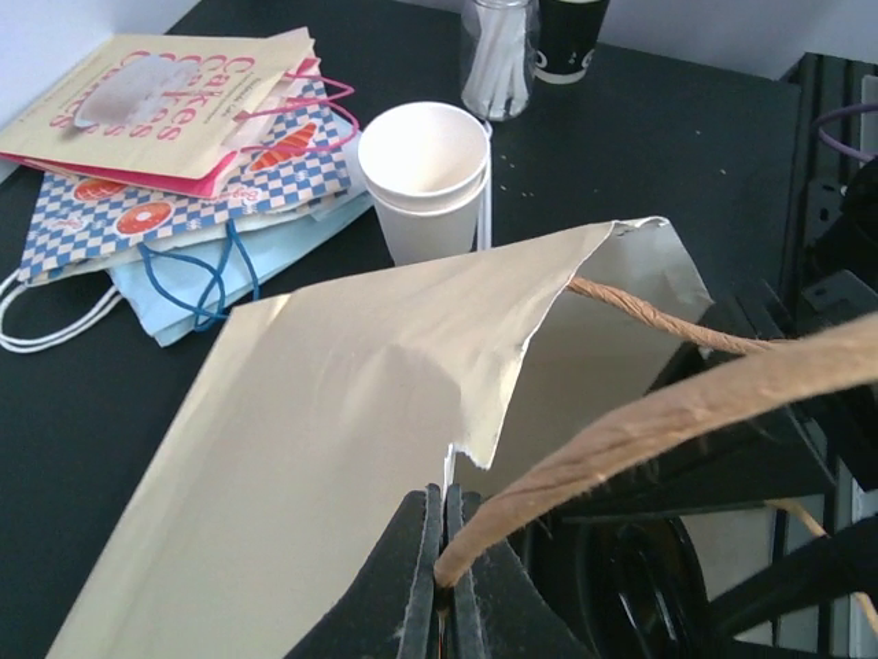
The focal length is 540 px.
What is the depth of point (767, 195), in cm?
50.0
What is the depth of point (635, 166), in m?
0.520
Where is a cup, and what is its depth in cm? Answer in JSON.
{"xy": [421, 151], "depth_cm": 36.2}
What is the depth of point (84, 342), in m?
0.431
